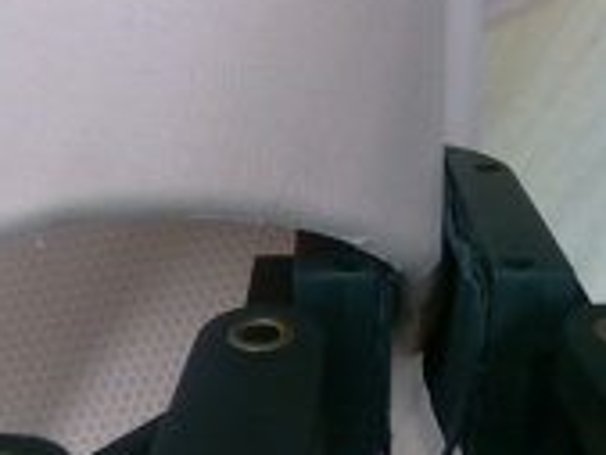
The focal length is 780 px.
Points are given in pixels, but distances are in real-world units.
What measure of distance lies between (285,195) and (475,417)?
0.110 ft

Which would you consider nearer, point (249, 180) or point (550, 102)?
point (249, 180)

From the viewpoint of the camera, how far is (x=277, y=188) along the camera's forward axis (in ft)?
0.291

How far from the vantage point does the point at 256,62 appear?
0.300 ft

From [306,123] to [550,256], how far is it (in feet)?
0.106

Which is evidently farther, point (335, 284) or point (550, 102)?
point (550, 102)

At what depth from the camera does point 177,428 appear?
0.067m

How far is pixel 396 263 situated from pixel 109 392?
11.2 centimetres

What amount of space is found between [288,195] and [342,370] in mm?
21

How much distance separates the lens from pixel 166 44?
0.090 meters

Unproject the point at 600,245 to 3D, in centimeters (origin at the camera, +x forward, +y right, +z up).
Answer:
(32.9, 12.9, -0.8)

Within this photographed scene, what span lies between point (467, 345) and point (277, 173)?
0.098 feet

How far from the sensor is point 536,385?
0.284 ft

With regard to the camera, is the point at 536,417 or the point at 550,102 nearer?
the point at 536,417

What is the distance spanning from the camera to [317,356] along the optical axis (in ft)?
0.252

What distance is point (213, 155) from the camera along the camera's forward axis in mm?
87

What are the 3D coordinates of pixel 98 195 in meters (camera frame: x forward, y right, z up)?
(0.085, -0.022, 0.003)

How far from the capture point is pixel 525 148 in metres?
0.332

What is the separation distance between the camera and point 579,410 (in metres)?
0.073

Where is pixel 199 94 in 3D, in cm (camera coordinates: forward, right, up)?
(8.9, -1.2, 1.5)
